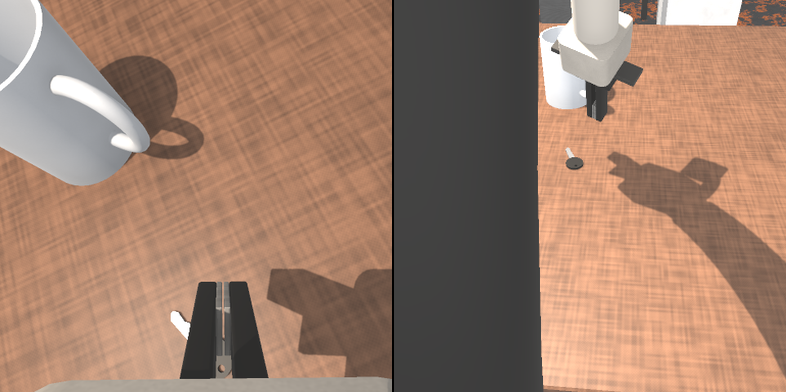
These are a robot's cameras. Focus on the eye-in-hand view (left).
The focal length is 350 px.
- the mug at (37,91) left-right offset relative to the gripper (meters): left 0.088
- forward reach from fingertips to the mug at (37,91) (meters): 0.030
